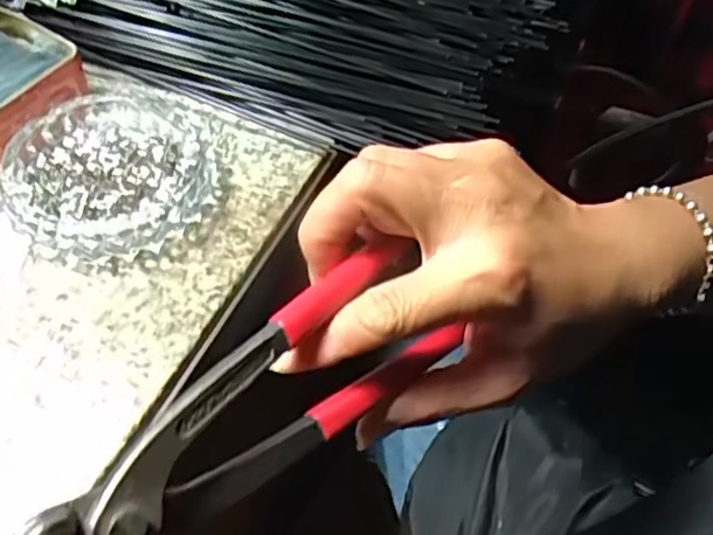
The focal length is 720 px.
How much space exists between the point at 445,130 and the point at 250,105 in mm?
140

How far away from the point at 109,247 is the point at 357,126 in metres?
0.188

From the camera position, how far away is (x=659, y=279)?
0.890 ft

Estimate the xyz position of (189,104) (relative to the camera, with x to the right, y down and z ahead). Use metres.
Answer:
(-0.118, -0.116, 0.515)

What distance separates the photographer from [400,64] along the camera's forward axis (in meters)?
0.524

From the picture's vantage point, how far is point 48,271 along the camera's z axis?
0.422m

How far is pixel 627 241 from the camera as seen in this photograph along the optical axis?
276 millimetres

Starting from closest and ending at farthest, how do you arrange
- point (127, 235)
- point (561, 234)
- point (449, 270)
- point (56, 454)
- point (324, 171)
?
point (449, 270), point (561, 234), point (56, 454), point (127, 235), point (324, 171)

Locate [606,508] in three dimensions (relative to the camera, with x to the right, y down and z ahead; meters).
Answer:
(0.174, 0.168, 0.503)

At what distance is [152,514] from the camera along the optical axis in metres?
0.190

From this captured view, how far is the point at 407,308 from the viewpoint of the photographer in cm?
22.6

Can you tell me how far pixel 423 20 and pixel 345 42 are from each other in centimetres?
6.7

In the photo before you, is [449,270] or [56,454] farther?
[56,454]

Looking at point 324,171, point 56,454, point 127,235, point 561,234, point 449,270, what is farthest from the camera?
point 324,171

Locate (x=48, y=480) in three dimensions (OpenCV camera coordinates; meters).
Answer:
(-0.152, 0.105, 0.359)

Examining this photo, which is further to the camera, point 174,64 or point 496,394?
point 174,64

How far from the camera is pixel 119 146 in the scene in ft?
1.554

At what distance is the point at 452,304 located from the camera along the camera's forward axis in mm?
228

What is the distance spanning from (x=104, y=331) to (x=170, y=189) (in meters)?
0.096

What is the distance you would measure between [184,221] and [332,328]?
22.7cm

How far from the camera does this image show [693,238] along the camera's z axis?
293mm

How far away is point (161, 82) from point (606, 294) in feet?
1.232

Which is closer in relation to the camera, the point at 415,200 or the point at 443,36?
the point at 415,200
